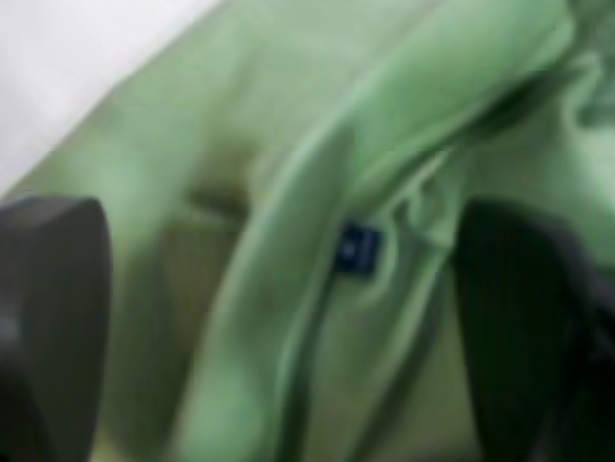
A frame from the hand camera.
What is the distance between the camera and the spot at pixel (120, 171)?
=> 8.7 inches, roughly.
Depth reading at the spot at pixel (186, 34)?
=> The depth is 9.3 inches.
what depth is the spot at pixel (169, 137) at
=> 8.8 inches, roughly.
